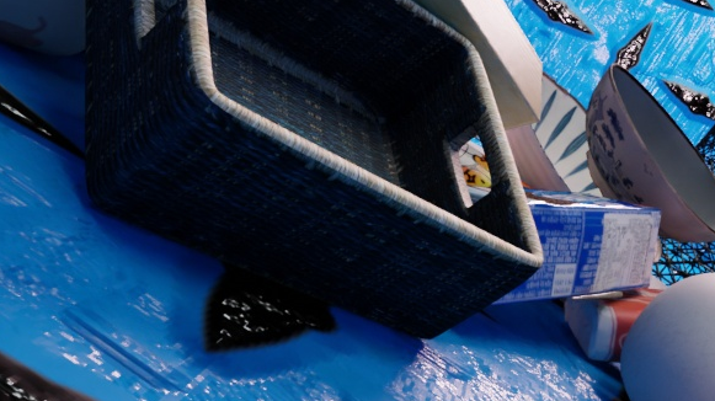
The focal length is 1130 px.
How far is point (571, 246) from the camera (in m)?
0.623
